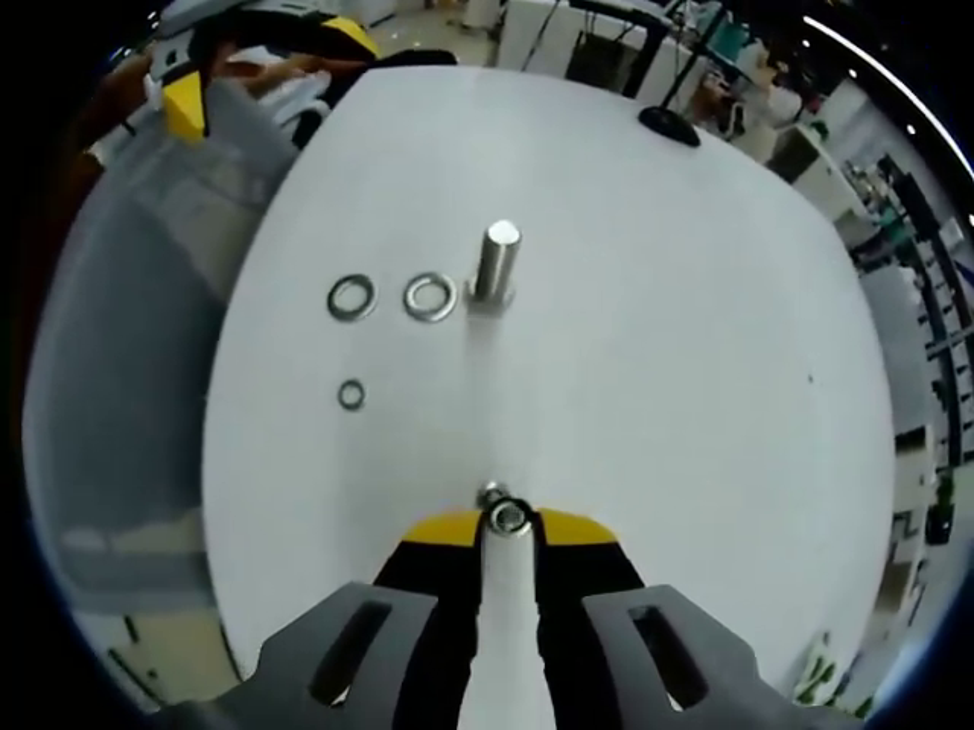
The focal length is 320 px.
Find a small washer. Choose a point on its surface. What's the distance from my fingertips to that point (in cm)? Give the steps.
Where the fingertips would meet: pixel (509, 517), depth ≈ 12.5 cm
Small washer: pixel (428, 280), depth ≈ 21.0 cm
Forward = object depth - fingertip depth = 21.0 - 12.5 = 8.5 cm
Right of the fingertips ≈ -5.3 cm
Down from the fingertips ≈ -12.3 cm
Total distance = √(forward² + right² + down²) = √(8.5² + (-5.3)² + (-12.3)²) = 15.9 cm
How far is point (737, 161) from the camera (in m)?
0.379
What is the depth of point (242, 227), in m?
0.216
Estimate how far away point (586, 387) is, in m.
0.205
